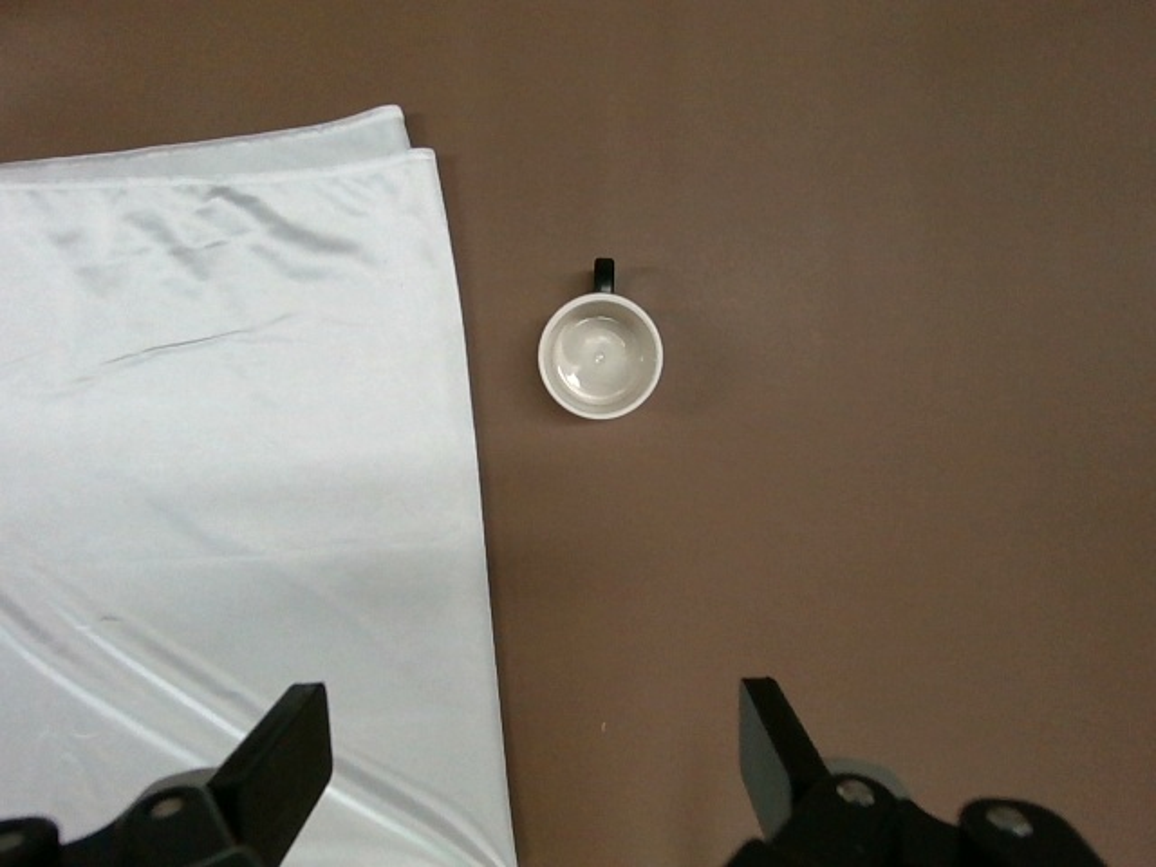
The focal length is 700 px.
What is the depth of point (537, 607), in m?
0.638
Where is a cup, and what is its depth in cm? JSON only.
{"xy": [600, 347], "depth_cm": 61.1}
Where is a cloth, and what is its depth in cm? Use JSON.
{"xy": [242, 504], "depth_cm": 63.1}
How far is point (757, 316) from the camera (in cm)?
60.9
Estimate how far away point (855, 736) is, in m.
0.645
